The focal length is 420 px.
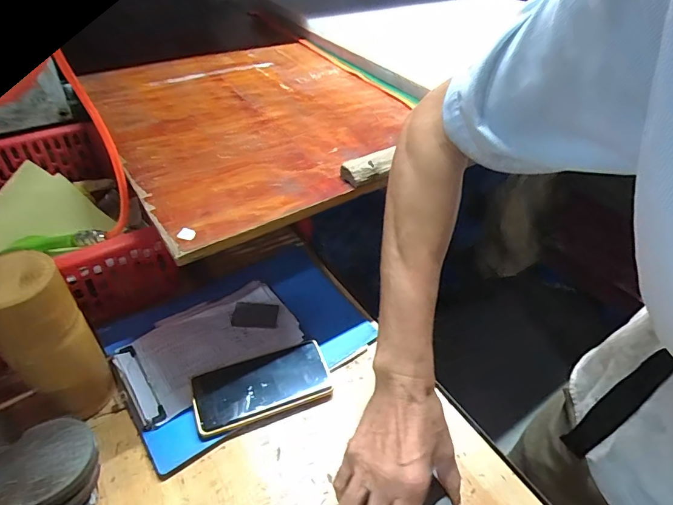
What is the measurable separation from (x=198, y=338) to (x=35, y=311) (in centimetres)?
21.0

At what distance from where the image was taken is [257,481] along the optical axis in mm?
453

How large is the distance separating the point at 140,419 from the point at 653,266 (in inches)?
20.24

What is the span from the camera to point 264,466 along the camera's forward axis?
46.5 cm

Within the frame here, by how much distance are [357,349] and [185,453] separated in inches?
9.62

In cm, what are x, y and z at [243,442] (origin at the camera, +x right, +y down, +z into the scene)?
(-10.7, 21.9, 48.3)

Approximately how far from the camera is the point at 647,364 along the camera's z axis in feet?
1.357

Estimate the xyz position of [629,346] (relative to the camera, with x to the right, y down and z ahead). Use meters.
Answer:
(0.321, 0.103, 0.457)

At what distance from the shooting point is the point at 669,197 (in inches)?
9.13

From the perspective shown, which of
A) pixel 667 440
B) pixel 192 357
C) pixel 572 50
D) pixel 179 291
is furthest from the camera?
pixel 179 291

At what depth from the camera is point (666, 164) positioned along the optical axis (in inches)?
8.89

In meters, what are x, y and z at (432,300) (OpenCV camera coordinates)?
(0.089, 0.045, 0.389)

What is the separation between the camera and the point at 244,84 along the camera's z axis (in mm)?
727

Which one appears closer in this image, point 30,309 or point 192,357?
point 30,309

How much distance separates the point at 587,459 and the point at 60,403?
0.610m

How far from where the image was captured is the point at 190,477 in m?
0.452

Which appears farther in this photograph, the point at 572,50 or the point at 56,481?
the point at 56,481

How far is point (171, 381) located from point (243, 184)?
0.255m

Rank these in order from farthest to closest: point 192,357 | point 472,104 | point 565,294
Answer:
1. point 565,294
2. point 192,357
3. point 472,104

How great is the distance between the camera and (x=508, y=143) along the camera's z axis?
1.033 ft

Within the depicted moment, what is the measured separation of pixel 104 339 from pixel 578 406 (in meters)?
0.604

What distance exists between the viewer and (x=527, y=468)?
61.5cm

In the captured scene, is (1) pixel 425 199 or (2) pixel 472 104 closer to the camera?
(2) pixel 472 104
